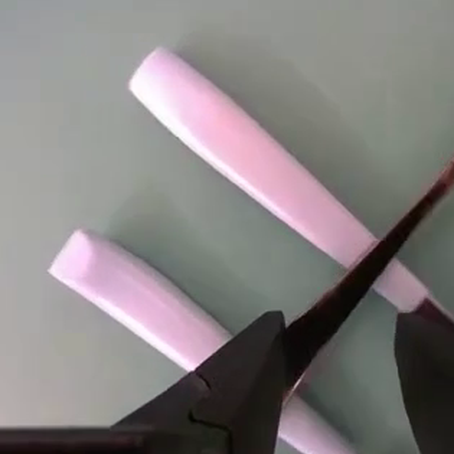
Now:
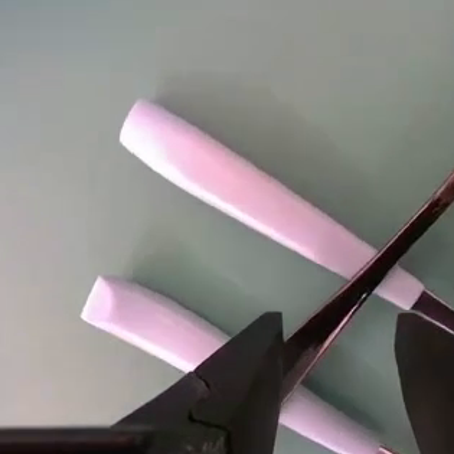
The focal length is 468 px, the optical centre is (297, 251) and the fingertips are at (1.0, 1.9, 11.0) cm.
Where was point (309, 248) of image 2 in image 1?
[308, 227]
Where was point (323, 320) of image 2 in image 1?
[319, 315]
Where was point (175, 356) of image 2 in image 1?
[149, 331]
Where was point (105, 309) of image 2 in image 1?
[78, 266]
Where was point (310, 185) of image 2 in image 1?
[315, 158]
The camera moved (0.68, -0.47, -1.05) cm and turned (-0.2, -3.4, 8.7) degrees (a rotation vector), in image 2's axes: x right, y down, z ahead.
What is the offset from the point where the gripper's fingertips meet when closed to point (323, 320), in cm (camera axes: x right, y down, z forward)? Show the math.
In image 1: (319, 315)
Lens distortion: small
With the camera's turn undone = (319, 315) rotated by (0.2, 3.4, -8.7) degrees = (356, 307)
Parallax in x = 356 - 323 = 33 px
Pixels from centre = 356 - 297 = 59 px
Depth = (focal length · move right - pixels from centre · move ahead) / parallax = (468 · 0.68 - 59 · (-1.05)) / 33 = (318.24 - (-61.95)) / 33 = 380.19 / 33 = 11.5 cm
Right of the camera = (x - centre x) · depth / focal length = (323 - 297) · 11.5 / 468 = 0.6 cm
Down from the camera = (y - centre y) · depth / focal length = (320 - 251) · 11.5 / 468 = 1.7 cm
From the fingertips = (right, down, depth) - fingertips = (0.6, 1.7, 11.5) - (1.0, 1.9, 11.0) = (-0.4, -0.2, 0.5) cm
Between the fingers? maybe
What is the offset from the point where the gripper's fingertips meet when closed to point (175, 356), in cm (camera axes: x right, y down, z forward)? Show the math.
In image 1: (149, 331)
Lens distortion: small
With the camera's turn undone = (149, 331) rotated by (0.2, 3.4, -8.7) degrees = (192, 347)
Parallax in x = 192 - 175 = 17 px
Pixels from centre = 192 - 297 = -105 px
Depth = (focal length · move right - pixels from centre · move ahead) / parallax = (468 · 0.68 - (-105) · (-1.05)) / 17 = (318.24 - 110.25) / 17 = 207.99 / 17 = 12.2 cm
Right of the camera = (x - centre x) · depth / focal length = (175 - 297) · 12.2 / 468 = -3.2 cm
Down from the camera = (y - centre y) · depth / focal length = (356 - 251) · 12.2 / 468 = 2.7 cm
From the fingertips = (right, down, depth) - fingertips = (-3.2, 2.7, 12.2) - (1.0, 1.9, 11.0) = (-4.2, 0.8, 1.2) cm
Between the fingers? maybe
